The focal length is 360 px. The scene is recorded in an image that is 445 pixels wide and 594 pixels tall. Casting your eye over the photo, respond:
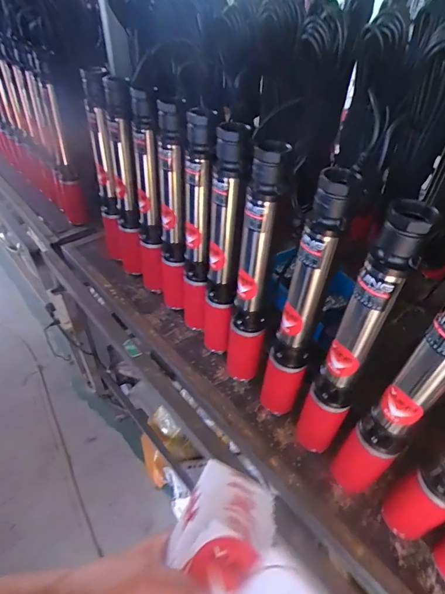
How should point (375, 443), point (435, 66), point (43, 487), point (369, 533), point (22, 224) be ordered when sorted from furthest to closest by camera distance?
point (22, 224) → point (43, 487) → point (369, 533) → point (375, 443) → point (435, 66)

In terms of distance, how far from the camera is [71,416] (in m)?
1.674

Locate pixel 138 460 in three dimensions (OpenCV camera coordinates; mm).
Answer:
(-349, 677, 1497)

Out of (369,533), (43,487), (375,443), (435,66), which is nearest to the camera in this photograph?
(435,66)

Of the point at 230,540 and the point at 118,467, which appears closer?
the point at 230,540

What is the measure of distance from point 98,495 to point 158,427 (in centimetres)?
35.1

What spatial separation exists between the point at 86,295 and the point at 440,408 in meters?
0.993

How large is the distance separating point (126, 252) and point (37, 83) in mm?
580

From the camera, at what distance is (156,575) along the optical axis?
0.286 meters

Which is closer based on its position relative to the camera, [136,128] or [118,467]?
[136,128]

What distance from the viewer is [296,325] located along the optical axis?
24.08 inches

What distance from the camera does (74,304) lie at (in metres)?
1.245

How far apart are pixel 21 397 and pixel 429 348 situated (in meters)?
1.885

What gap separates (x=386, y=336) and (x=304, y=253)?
0.665 meters

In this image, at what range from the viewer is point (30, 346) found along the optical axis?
1.936m

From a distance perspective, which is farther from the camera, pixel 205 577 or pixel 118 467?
pixel 118 467

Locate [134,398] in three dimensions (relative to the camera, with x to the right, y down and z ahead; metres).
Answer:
(-0.384, 0.443, 1.582)

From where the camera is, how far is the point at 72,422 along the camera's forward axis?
1.657 m

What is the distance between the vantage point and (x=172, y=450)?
4.735 ft

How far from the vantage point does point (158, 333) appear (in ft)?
3.196

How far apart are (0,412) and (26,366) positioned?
242mm

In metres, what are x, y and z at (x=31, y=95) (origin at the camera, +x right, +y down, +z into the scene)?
(-0.645, -0.683, 1.221)

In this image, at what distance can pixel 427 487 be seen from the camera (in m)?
0.537
